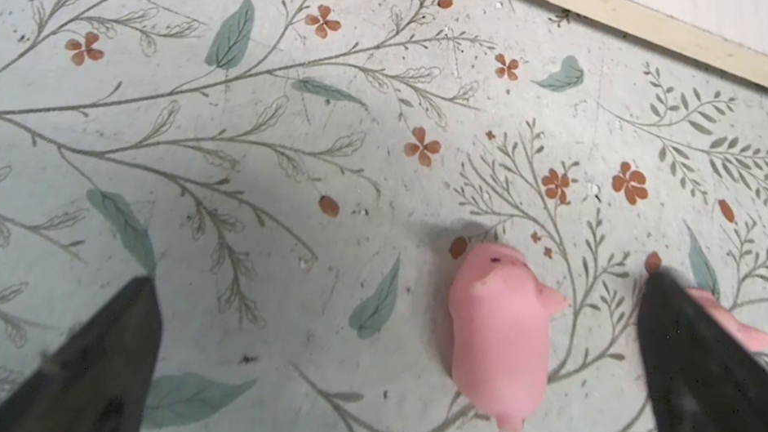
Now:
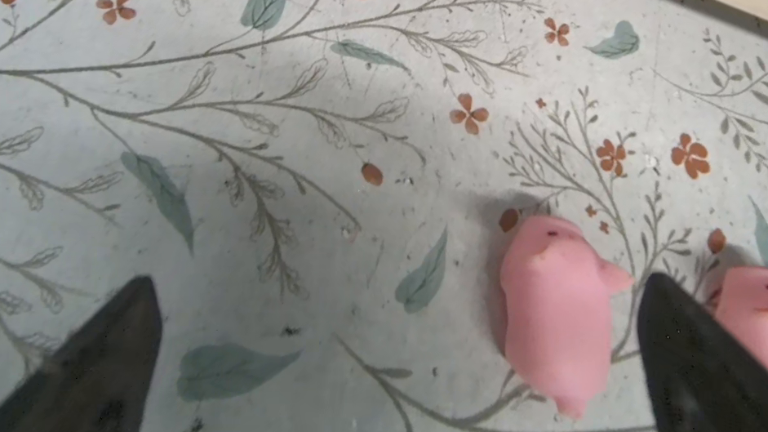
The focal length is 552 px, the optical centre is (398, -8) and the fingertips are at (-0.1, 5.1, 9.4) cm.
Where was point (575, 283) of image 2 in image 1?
[516, 307]
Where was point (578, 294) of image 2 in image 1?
[518, 317]
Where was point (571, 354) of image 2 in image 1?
[512, 375]
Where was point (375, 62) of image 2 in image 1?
[333, 98]
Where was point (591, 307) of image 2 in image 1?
[530, 329]
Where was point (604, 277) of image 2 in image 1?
[542, 300]
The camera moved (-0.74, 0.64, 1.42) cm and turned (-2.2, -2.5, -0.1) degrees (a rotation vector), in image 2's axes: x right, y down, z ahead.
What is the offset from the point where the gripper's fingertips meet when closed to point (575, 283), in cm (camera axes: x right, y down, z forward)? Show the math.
Match in image 1: (516, 307)
Lens distortion: small
Without the rotation = (516, 307) rotated by (2.2, 2.5, 0.1) degrees = (538, 283)
Disparity in x = 538 − 575 = -37 px
Pixels from centre = 538 − 398 = 140 px
Depth = (focal length × move right − pixels from centre × move ahead) ÷ disparity = (552 × (-0.74) − 140 × 1.42) ÷ (-37) = (-408.48 − 198.8) ÷ (-37) = -607.28 ÷ (-37) = 16.4 cm
Right of the camera ≈ 5.3 cm
Down from the camera ≈ 8.1 cm
Offset = (right, down, depth) − fingertips = (5.3, 8.1, 16.4) − (-0.1, 5.1, 9.4) = (5.4, 3.0, 7.0) cm
Is that point where the fingertips would close? no
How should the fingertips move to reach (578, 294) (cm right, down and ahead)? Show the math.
Match in image 1: (518, 317)
Lens distortion: small
Without the rotation = (518, 317) rotated by (2.2, 2.5, 0.1) degrees = (540, 292)
Disparity in x = 540 − 578 = -38 px
Pixels from centre = 540 − 398 = 142 px
Depth = (focal length × move right − pixels from centre × move ahead) ÷ disparity = (552 × (-0.74) − 142 × 1.42) ÷ (-38) = (-408.48 − 201.64) ÷ (-38) = -610.12 ÷ (-38) = 16.1 cm
Right of the camera ≈ 5.3 cm
Down from the camera ≈ 8.2 cm
Offset = (right, down, depth) − fingertips = (5.3, 8.2, 16.1) − (-0.1, 5.1, 9.4) = (5.4, 3.1, 6.7) cm
Is that point where the fingertips would close? no
